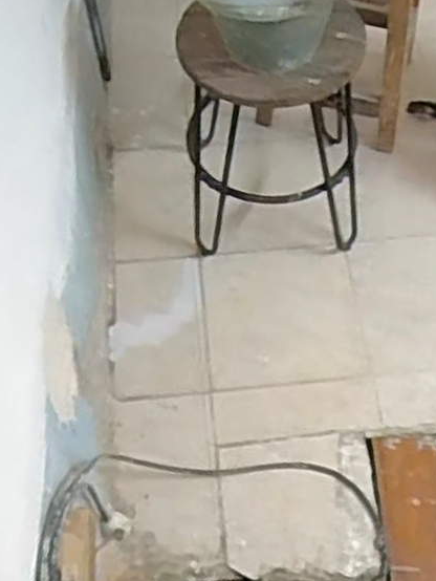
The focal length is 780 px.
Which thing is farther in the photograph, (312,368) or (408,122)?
(408,122)

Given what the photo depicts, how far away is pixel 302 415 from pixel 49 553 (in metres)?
0.61

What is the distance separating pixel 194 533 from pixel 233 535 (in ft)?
0.20

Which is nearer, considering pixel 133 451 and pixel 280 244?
pixel 133 451

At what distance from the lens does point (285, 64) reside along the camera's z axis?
3.928ft

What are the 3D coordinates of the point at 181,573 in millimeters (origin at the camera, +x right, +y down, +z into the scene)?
(-54, 438, 1267)

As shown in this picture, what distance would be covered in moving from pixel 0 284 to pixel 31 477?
25.1 cm

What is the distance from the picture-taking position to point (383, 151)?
1.66m

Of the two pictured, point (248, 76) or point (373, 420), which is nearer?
point (248, 76)

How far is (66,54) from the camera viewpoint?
145.3cm

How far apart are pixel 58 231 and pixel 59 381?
232mm

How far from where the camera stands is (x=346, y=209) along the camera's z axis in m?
1.50

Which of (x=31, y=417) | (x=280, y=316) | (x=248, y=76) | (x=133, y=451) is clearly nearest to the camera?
(x=31, y=417)

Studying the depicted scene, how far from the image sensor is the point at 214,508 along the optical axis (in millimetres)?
1304

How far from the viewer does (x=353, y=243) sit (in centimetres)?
154.4

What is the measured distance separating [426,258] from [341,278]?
19.2cm

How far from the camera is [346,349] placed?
4.772 ft

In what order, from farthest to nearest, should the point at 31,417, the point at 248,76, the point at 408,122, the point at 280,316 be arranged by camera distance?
the point at 408,122 > the point at 280,316 > the point at 248,76 > the point at 31,417

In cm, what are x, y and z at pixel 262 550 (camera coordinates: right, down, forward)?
(7.2, 40.7, 126.9)

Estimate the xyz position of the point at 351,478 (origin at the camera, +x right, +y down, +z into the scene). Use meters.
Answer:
(0.226, 0.315, 1.332)

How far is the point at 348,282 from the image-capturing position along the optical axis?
4.926 feet

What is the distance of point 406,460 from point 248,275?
45.3cm

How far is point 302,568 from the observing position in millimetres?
1253
